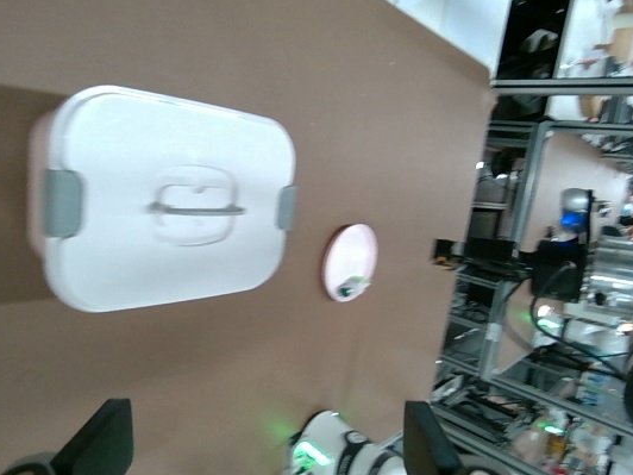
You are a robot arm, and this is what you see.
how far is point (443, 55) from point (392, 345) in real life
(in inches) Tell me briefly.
Approximately 31.7 inches.
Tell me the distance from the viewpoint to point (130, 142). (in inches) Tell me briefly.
The camera is 18.7 inches from point (130, 142).
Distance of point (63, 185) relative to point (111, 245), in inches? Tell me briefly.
I'd say 3.2 inches.
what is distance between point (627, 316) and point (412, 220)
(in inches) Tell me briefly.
They're about 31.1 inches apart.
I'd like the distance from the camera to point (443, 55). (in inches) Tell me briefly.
I'd say 47.8 inches.
